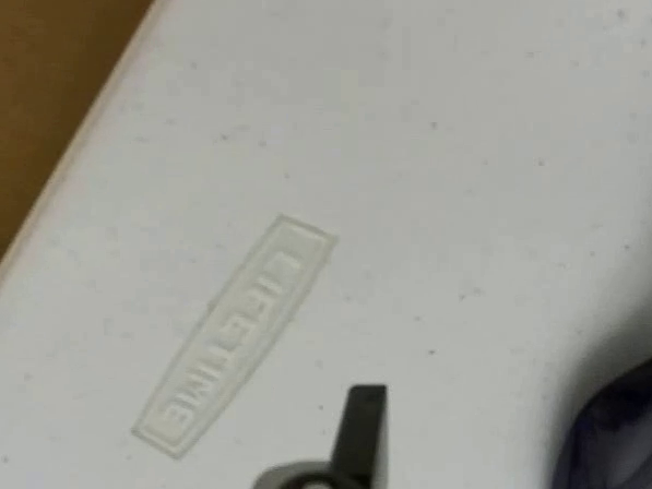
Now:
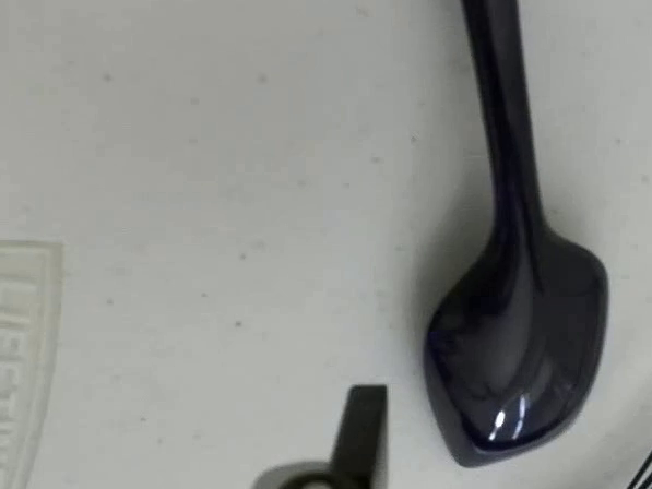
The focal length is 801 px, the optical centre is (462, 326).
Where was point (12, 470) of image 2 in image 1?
[200, 416]
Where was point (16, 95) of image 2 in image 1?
[365, 115]
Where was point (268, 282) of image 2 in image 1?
[469, 324]
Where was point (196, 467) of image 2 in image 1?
hidden
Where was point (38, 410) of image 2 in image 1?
[248, 371]
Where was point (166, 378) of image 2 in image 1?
[356, 378]
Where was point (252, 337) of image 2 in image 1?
[436, 367]
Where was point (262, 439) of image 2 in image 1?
[401, 461]
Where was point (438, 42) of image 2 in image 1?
out of view
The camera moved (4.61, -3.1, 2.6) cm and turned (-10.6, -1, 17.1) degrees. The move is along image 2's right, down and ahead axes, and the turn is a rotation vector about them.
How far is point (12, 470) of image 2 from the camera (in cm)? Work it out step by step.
Same point in image 1: (200, 416)
Lens distortion: small
With the camera's turn undone = (200, 416) rotated by (10.6, 1, -17.1) degrees = (234, 339)
Disparity in x = 234 - 12 = 222 px
Pixels from centre = 234 - 462 = -228 px
Depth = (focal length * move right - pixels from centre * move ahead) / disparity = (801 * 4.61 - (-228) * 2.6) / 222 = (3692.61 - (-592.8)) / 222 = 4285.41 / 222 = 19.3 cm
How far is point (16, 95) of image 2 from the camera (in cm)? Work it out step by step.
Same point in image 1: (365, 115)
Lens distortion: small
With the camera's turn undone = (365, 115) rotated by (10.6, 1, -17.1) degrees = (289, -11)
Disparity in x = 289 - 16 = 273 px
Pixels from centre = 289 - 462 = -173 px
Depth = (focal length * move right - pixels from centre * move ahead) / disparity = (801 * 4.61 - (-173) * 2.6) / 273 = (3692.61 - (-449.8)) / 273 = 4142.41 / 273 = 15.2 cm
